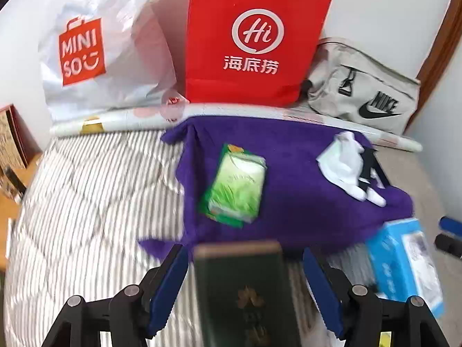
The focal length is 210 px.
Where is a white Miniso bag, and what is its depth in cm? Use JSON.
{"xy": [100, 46], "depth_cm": 18.5}
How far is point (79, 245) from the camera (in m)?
0.20
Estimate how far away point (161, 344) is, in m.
0.16
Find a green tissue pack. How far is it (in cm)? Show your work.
Location: (237, 188)
Opposite edges: (223, 223), (251, 153)
Size in pixels = sqrt((251 - 223)^2 + (223 - 153)^2) = 75 px
Actual size ≈ 9.1 cm
Depth = focal length * actual size / size in pixels = 210 * 9.1 / 75 = 25.5 cm
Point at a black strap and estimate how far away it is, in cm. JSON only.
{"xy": [367, 165], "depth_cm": 31.5}
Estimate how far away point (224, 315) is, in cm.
14.1
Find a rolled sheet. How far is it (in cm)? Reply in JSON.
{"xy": [118, 119], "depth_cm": 27.8}
